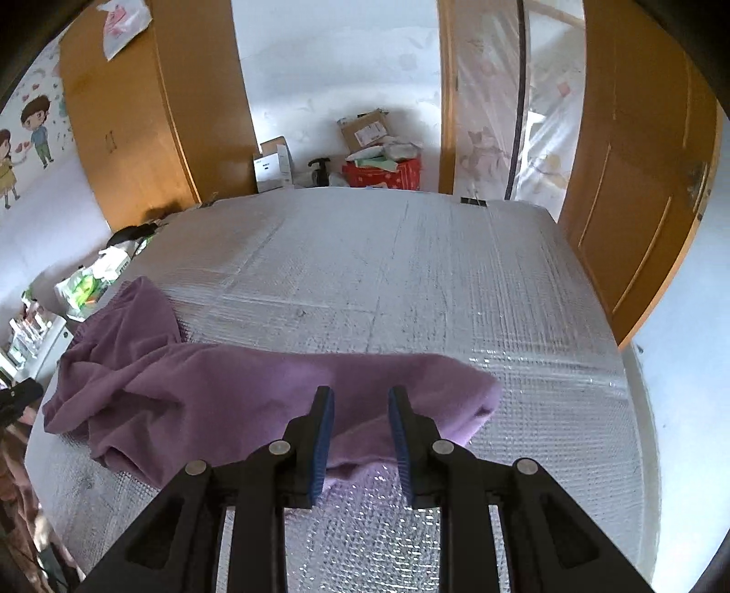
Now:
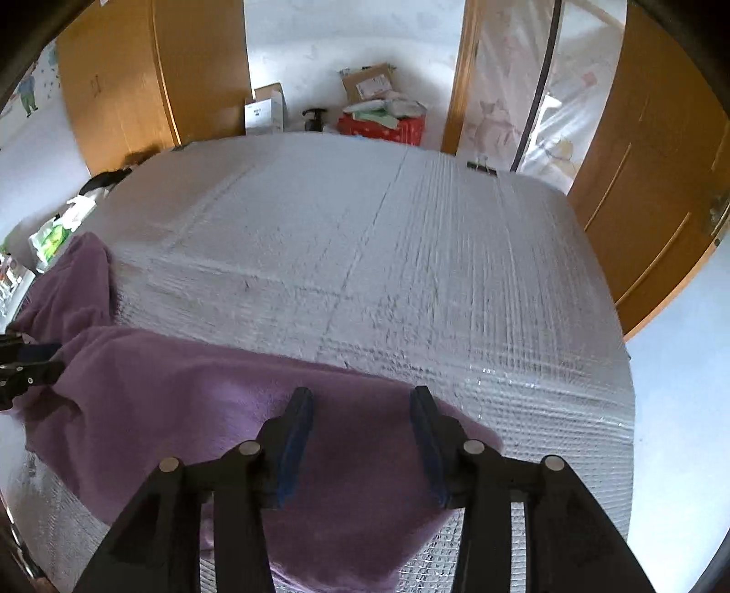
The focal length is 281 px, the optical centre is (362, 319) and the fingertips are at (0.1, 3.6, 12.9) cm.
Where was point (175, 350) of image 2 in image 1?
[255, 355]
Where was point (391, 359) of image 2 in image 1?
[419, 351]
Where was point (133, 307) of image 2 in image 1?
[202, 335]
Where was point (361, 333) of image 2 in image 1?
[395, 337]
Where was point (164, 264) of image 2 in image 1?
[225, 301]
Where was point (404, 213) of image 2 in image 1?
[414, 243]
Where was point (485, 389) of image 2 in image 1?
[490, 365]
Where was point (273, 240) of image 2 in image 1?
[315, 276]
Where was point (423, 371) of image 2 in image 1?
[442, 356]
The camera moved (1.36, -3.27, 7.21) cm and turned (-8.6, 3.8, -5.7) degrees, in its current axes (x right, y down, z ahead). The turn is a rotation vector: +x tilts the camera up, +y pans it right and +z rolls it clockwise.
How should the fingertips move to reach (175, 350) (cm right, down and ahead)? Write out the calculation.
Match in image 1: (255, 355)
Lens distortion: too large to triangulate
Estimated depth ~ 14.8 cm
Right of the camera ~ -11.8 cm
Down from the camera ~ 1.9 cm
Offset = (right, down, depth) - fingertips = (-11.8, 1.9, 14.8) - (0.1, 3.6, 12.9) = (-11.9, -1.7, 1.9) cm
Between the fingers? no
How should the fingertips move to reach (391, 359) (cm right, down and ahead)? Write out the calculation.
Match in image 1: (419, 351)
Lens distortion: small
Corrected for the turn = (419, 351) rotated by (8.6, -3.8, 5.7) degrees = (398, 313)
Disparity in y = 313 - 359 = -46 px
Pixels from centre = 313 - 319 = -6 px
Depth = (focal length * move down - pixels from centre * move ahead) / disparity = (281 * (-3.27) - (-6) * 7.21) / (-46) = (-918.87 - (-43.26)) / (-46) = -875.61 / (-46) = 19.0 cm
Right of the camera = (x - centre x) * depth / focal length = (391 - 362) * 19.0 / 281 = 2.0 cm
Down from the camera = (y - centre y) * depth / focal length = (359 - 319) * 19.0 / 281 = 2.7 cm
Offset = (right, down, depth) - fingertips = (2.0, 2.7, 19.0) - (0.1, 3.6, 12.9) = (1.9, -0.9, 6.1) cm
Between the fingers? no
